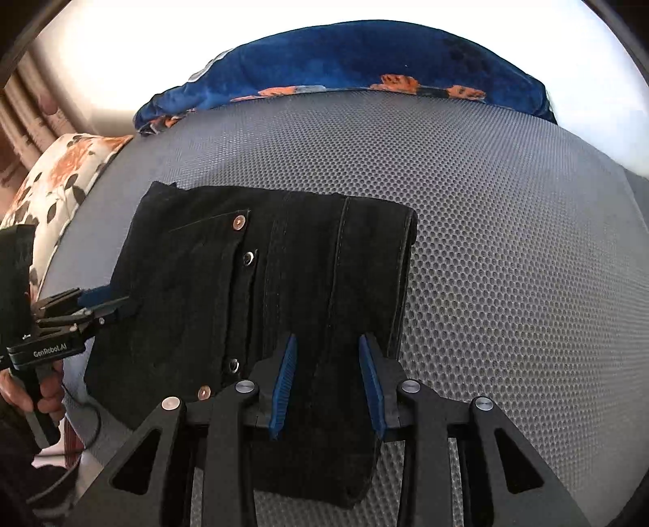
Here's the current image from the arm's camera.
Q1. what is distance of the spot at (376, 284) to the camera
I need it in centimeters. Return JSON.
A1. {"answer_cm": 12.0}

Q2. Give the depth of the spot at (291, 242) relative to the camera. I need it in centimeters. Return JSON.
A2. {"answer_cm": 13.6}

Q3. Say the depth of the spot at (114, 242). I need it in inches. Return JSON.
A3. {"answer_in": 10.3}

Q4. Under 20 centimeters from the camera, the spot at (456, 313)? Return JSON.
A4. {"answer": true}

